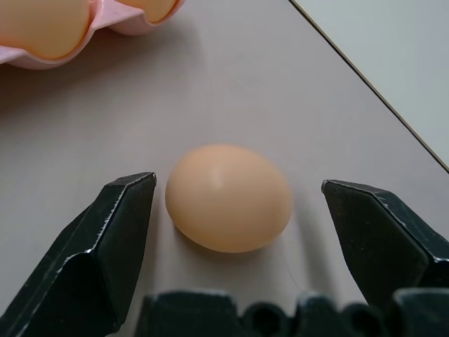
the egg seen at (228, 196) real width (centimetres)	4.3
